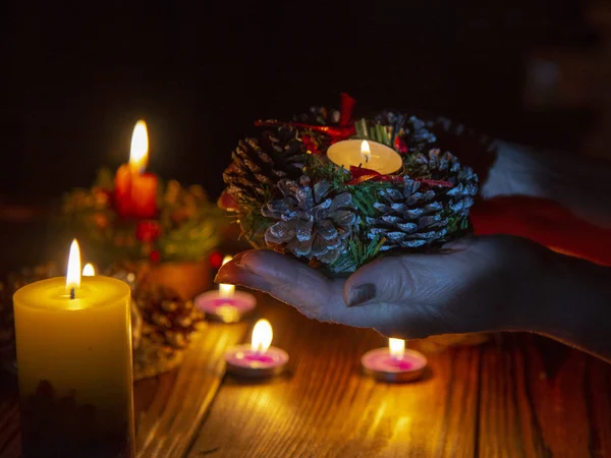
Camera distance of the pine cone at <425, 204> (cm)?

approx. 58.4 centimeters

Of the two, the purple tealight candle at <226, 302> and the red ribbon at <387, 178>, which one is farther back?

the purple tealight candle

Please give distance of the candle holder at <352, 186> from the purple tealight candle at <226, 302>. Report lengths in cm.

approx. 20.8 centimeters

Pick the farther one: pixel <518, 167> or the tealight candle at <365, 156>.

pixel <518, 167>

